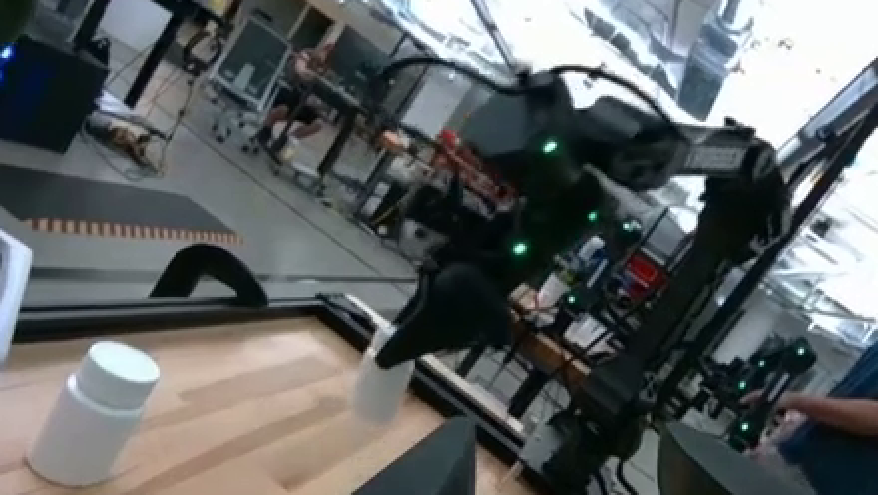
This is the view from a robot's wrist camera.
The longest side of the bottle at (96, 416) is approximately 3.0 in.
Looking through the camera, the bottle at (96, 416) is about 12.8 in away.
